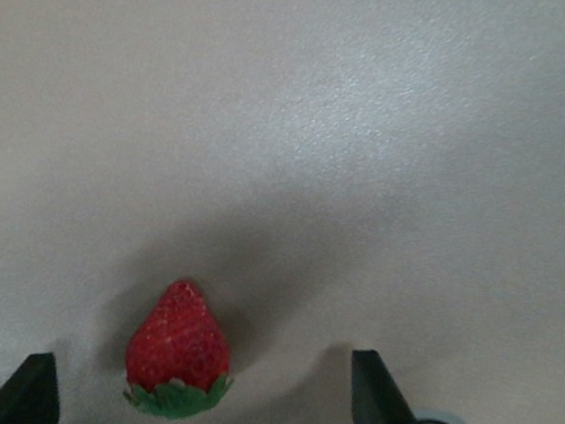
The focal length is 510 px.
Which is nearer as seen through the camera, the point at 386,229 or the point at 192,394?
the point at 192,394

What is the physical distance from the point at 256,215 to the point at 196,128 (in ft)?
0.109

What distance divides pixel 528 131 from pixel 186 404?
13.1 cm

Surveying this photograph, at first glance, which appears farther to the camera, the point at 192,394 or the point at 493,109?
the point at 493,109

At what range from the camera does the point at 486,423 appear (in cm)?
16.7

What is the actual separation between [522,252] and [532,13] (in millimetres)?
74

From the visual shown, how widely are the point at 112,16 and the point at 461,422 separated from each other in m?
0.168

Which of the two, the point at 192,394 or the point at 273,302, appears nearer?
the point at 192,394

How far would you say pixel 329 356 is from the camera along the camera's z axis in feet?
0.540

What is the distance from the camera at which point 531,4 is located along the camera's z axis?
161 mm

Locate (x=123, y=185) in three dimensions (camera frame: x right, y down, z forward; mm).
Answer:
(-51, -9, 159)

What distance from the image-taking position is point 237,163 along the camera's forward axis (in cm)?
16.0

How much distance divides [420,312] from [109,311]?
0.098m

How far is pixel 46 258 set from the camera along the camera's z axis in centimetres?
16.0

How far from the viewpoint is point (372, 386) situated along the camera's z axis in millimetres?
133

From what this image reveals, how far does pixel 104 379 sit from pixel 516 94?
158 millimetres

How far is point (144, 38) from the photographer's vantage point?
0.157 metres

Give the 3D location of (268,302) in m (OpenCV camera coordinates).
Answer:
(-0.005, 0.028, 0.163)

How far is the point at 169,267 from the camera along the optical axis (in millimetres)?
161

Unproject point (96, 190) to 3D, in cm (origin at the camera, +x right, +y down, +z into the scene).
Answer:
(-6.0, -0.7, 15.9)

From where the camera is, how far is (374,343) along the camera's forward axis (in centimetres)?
16.5
